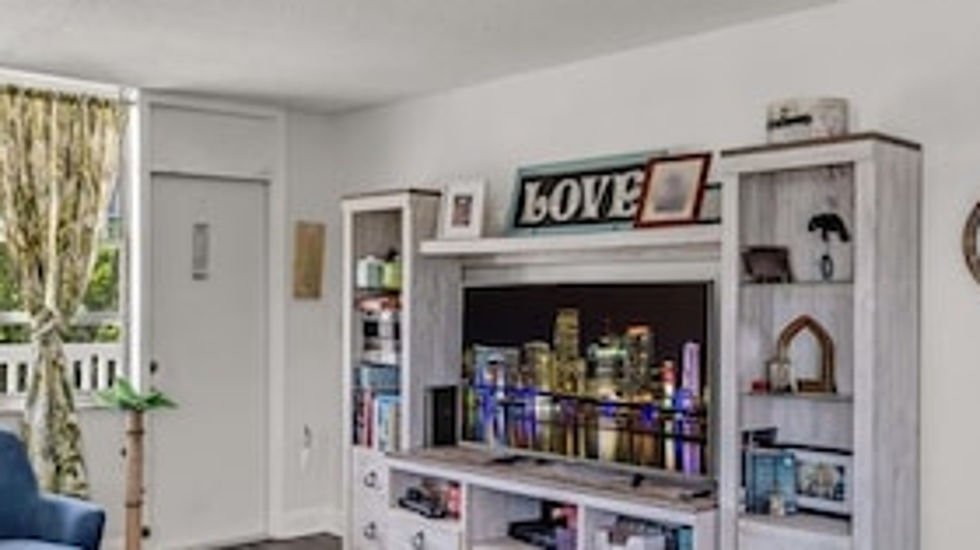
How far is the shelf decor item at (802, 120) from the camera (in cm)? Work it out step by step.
Opposite edges: (764, 125), (850, 117)
Real size ~ 33.1 cm
Apparent size = sqrt((850 - 764)**2 + (125 - 117)**2) = 86 px
Focal length ~ 1060 px
Distance = focal length * real size / apparent size = 1060 * 33.1 / 86 = 408.0 cm
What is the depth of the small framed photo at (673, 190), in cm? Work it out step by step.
Opposite edges: (641, 187), (708, 187)
Real size ~ 28.2 cm
Apparent size = 708 - 641 = 67 px
Distance = focal length * real size / apparent size = 1060 * 28.2 / 67 = 446.1 cm
